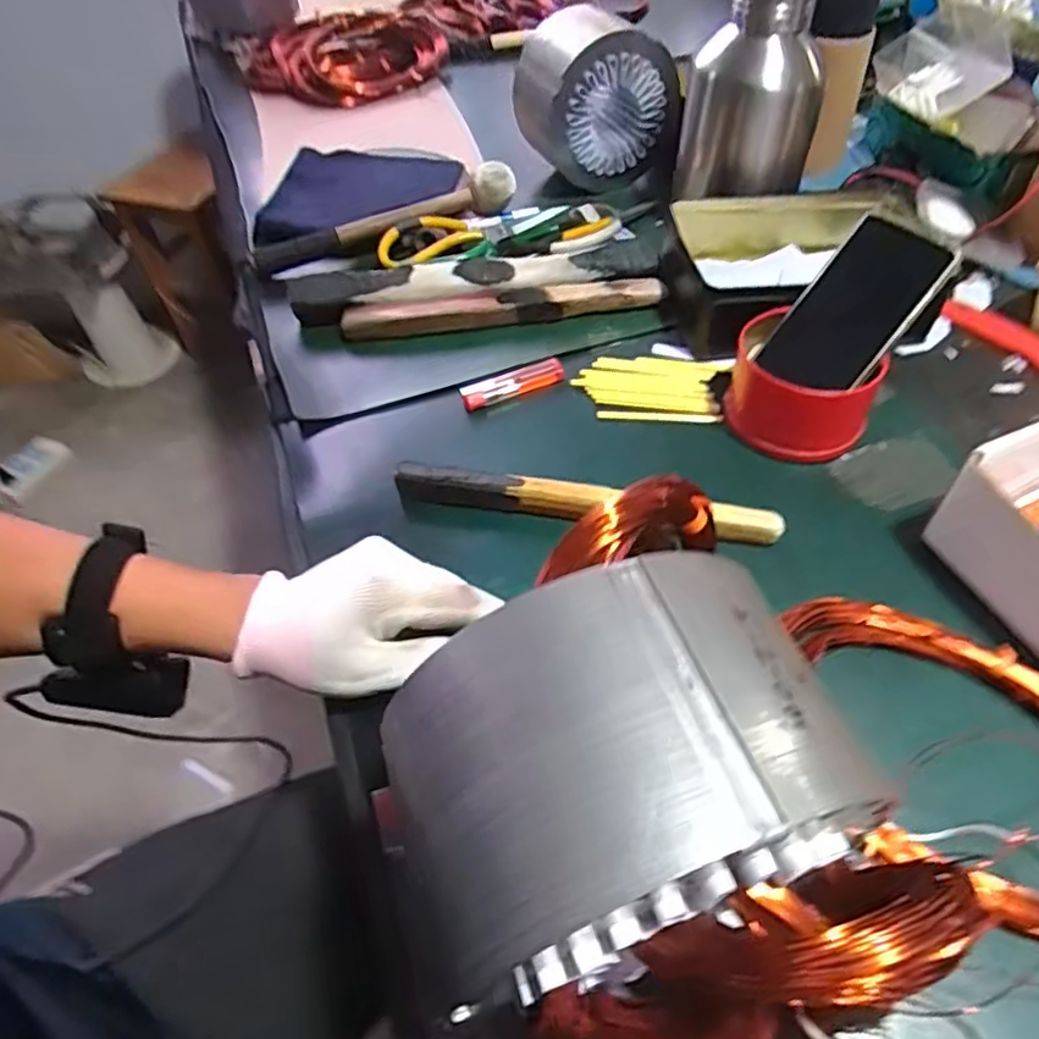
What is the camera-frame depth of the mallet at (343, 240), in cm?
68.6
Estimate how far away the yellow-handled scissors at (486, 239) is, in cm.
69.8
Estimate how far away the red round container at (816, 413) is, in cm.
52.7
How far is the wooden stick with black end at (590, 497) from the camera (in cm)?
48.1
